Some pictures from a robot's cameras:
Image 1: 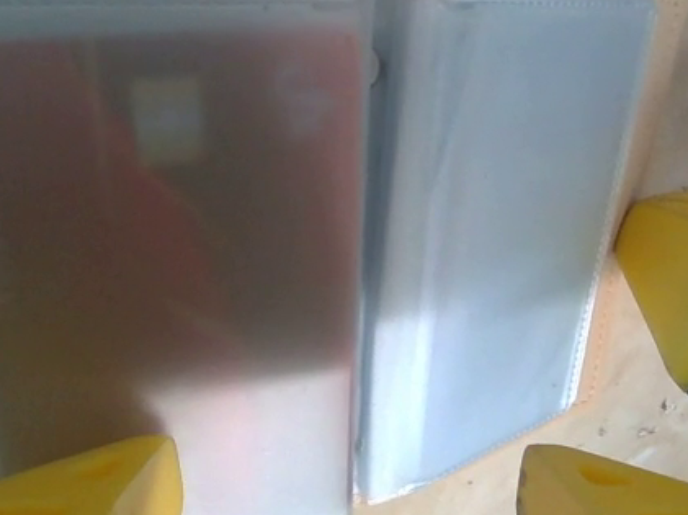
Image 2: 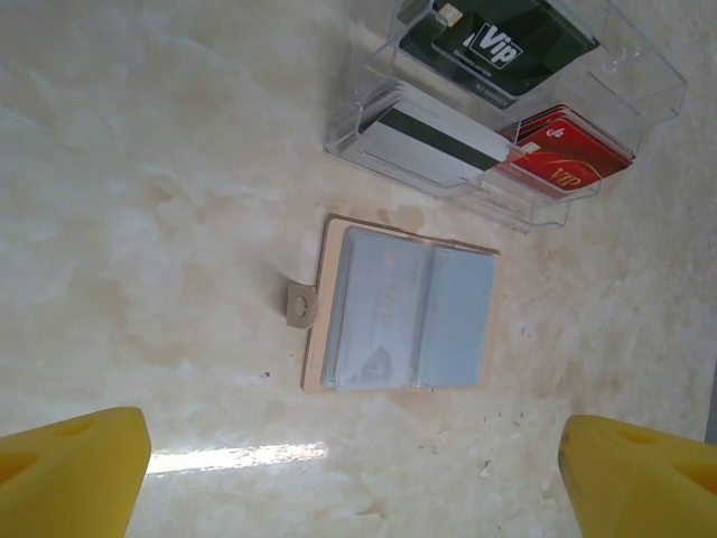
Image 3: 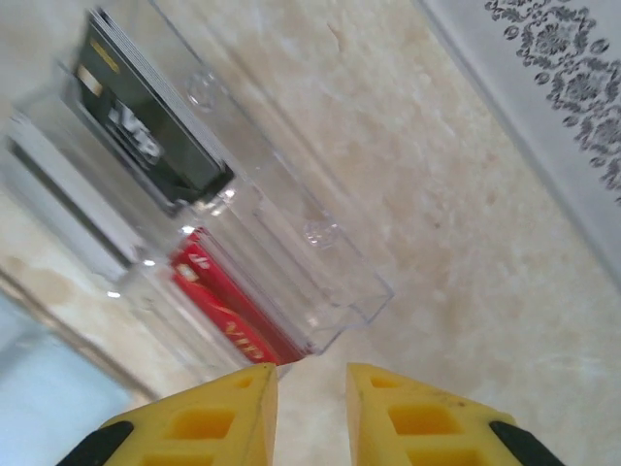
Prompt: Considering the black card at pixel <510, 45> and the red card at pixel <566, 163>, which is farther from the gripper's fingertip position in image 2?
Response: the red card

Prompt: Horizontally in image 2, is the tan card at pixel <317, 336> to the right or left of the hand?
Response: left

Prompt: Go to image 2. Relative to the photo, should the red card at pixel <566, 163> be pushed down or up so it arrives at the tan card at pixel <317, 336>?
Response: down

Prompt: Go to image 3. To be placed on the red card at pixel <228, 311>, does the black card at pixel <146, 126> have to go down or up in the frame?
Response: down

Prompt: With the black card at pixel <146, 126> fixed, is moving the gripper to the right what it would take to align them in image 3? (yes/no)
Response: no

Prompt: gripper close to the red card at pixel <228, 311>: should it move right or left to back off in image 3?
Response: right

